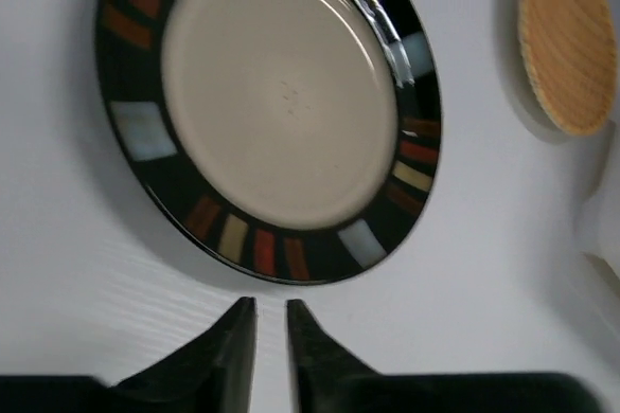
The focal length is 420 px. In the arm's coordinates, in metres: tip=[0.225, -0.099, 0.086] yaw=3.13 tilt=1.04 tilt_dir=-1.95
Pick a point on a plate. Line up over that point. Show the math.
Plate: pixel (277, 124)
Where the gripper would land: (193, 297)
Gap right in the image ≈ 0.047 m
Gap up in the image ≈ 0.099 m
Image right, in the arm's axes = (cos(yaw), sin(yaw)) = (cos(3.13), sin(3.13)) = (-1.000, 0.012)
Image up, in the arm's axes = (-sin(yaw), cos(yaw)) = (-0.012, -1.000)
Move = gap right × image right + gap up × image up = 0.047 × (-1.000, 0.012) + 0.099 × (-0.012, -1.000) = (-0.048, -0.098) m
Target = tip + move = (0.225, -0.099) + (-0.048, -0.098) = (0.177, -0.197) m
Distance to move = √((-0.048)² + (-0.098)²) = 0.109 m
Lined up already (within 0.02 m)? 0.109 ≥ 0.02, so no
